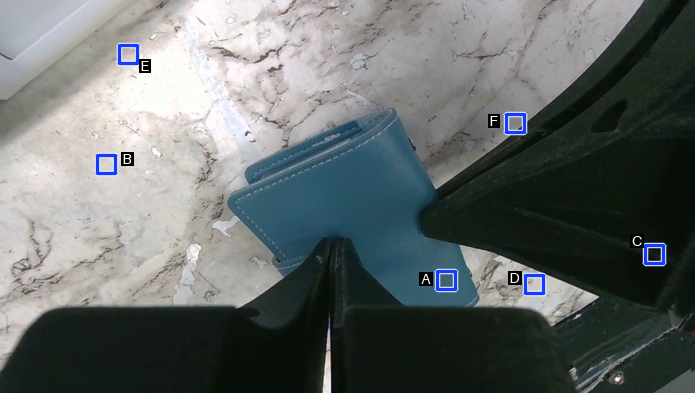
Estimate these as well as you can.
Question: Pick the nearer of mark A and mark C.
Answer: Mark C sits closer.

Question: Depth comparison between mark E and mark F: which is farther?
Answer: Farther: mark F

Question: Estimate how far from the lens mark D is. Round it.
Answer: About 23 cm from the camera.

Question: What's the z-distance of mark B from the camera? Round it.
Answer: It's about 15 cm away.

